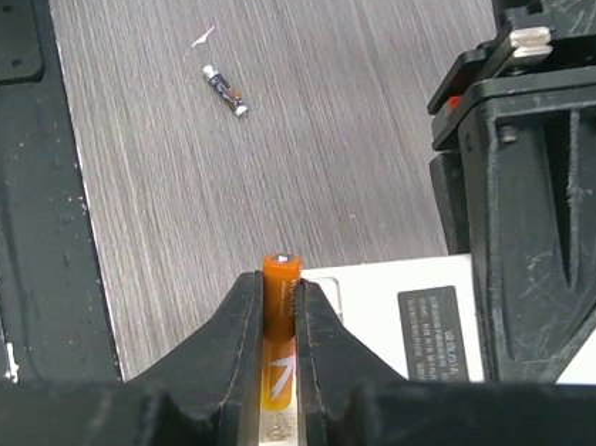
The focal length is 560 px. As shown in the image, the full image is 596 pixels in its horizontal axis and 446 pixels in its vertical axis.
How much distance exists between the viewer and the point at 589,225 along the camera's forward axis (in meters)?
0.150

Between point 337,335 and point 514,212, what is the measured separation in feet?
0.245

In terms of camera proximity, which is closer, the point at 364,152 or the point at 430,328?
the point at 430,328

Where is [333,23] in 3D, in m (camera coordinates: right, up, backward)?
(0.027, 0.154, -0.429)

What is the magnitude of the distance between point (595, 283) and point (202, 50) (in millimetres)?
322

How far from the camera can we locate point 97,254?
1.155 ft

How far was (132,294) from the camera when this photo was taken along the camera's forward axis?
0.351 metres

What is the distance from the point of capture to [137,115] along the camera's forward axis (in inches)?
14.87

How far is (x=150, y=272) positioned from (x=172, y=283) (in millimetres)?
16

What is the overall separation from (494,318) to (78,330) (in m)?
0.269

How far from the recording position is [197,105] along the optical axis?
1.276 feet

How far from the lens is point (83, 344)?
0.338 meters

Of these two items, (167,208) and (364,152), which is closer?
(167,208)

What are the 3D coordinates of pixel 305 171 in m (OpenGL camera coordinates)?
(0.005, 0.037, -0.397)

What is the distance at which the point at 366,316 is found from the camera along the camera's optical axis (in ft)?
0.528

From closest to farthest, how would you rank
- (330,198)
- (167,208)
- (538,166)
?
1. (538,166)
2. (167,208)
3. (330,198)

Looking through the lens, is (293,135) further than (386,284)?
Yes

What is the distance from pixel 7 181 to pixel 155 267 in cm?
10.8

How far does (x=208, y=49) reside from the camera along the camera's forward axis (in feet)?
1.313

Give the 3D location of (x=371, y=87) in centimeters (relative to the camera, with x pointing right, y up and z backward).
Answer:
(5.6, 10.3, -42.4)

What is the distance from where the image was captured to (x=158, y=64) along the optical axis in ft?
1.277

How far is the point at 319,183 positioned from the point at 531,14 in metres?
0.264

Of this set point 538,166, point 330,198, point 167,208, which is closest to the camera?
point 538,166
